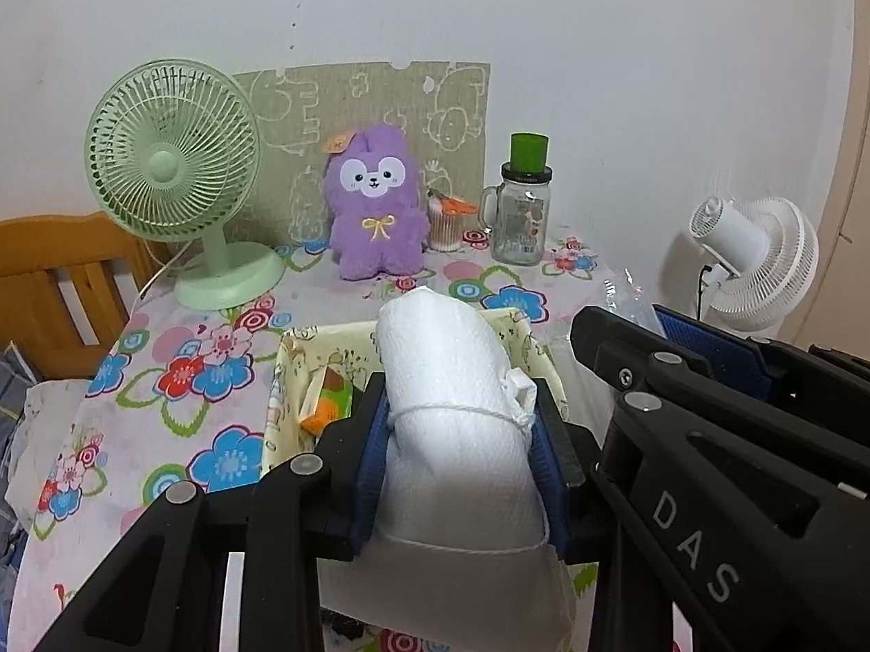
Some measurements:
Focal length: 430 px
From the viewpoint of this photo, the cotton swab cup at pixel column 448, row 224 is 63 centimetres away.
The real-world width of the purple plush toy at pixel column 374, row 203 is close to 13 centimetres.
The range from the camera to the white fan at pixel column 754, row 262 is 67 centimetres.
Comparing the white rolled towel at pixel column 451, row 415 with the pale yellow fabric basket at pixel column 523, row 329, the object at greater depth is the pale yellow fabric basket.
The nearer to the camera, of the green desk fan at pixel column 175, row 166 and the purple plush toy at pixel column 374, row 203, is the green desk fan.
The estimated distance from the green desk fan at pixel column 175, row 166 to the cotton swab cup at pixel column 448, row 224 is 39 centimetres.
